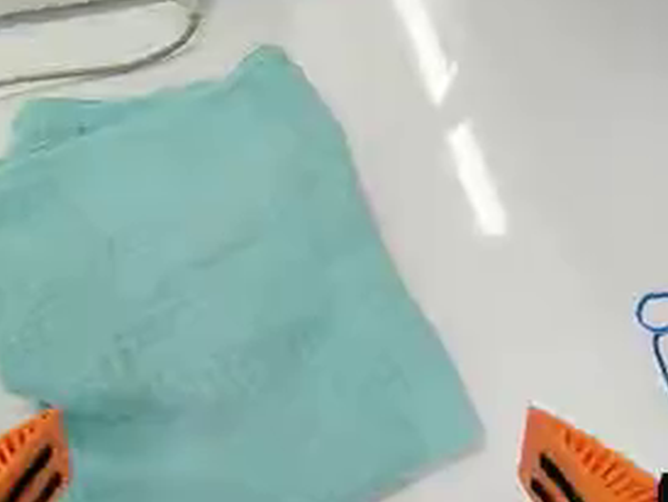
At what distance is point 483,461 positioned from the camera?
0.778ft

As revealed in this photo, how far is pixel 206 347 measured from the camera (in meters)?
0.229

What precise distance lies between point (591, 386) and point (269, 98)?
205 mm

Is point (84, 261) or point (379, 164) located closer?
point (84, 261)

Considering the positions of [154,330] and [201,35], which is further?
[201,35]

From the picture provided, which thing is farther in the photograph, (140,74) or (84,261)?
(140,74)

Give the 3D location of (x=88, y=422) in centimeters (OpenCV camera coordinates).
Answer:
(-9.7, 6.8, 22.1)

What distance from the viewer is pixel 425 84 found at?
1.131 feet

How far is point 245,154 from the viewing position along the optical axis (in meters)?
0.289

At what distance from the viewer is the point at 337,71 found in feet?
1.142

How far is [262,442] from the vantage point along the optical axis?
216 mm

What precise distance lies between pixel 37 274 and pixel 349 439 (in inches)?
6.12

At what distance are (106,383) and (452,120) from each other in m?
0.225

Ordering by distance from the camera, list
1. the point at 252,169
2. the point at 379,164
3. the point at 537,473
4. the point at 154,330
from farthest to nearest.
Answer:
the point at 379,164 → the point at 252,169 → the point at 154,330 → the point at 537,473

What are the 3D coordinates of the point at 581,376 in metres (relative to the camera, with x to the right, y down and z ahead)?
(0.106, 0.055, 0.258)

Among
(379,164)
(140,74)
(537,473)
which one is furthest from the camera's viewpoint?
(140,74)

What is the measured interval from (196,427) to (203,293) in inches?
2.15

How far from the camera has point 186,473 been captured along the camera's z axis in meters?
0.211

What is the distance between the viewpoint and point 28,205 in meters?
0.273

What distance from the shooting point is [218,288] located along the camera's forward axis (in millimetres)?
240

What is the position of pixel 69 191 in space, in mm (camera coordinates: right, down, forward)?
(-129, -29, 278)

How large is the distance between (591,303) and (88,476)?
0.753 ft

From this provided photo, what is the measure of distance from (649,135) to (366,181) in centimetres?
15.4
